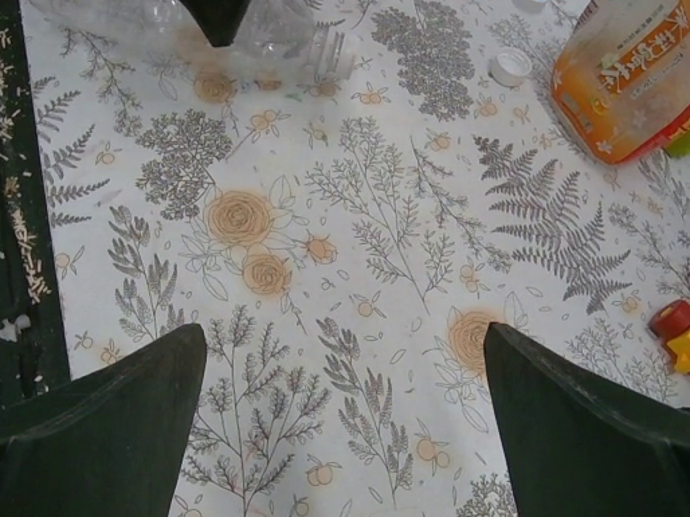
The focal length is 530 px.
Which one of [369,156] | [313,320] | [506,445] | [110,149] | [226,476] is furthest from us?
[369,156]

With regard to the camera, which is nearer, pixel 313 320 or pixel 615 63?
pixel 313 320

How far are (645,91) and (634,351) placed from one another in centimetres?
18.1

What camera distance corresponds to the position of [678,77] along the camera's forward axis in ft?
1.137

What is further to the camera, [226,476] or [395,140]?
[395,140]

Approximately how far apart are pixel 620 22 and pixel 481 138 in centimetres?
12.1

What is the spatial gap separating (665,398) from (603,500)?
317 mm

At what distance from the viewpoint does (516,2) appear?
48.2cm

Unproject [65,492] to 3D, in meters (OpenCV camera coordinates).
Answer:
(-0.042, 0.035, 0.078)

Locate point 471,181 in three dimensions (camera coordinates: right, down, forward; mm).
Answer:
(93, -56, 385)

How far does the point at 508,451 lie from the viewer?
0.129 meters

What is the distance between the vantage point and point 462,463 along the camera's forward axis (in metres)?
0.297

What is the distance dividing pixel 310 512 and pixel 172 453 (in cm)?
17.1

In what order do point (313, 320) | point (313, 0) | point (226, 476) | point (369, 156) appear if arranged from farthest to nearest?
point (313, 0) > point (369, 156) > point (313, 320) > point (226, 476)

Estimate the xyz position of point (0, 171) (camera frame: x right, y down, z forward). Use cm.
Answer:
(-21.1, -5.3, 32.3)

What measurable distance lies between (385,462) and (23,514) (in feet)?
0.799

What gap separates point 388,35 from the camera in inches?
17.02

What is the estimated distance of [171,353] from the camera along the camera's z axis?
123 millimetres

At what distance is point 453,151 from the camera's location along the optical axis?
394mm

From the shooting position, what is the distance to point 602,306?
36.2 cm

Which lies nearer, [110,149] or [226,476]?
[226,476]

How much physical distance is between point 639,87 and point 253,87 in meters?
0.274

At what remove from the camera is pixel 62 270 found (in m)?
0.298
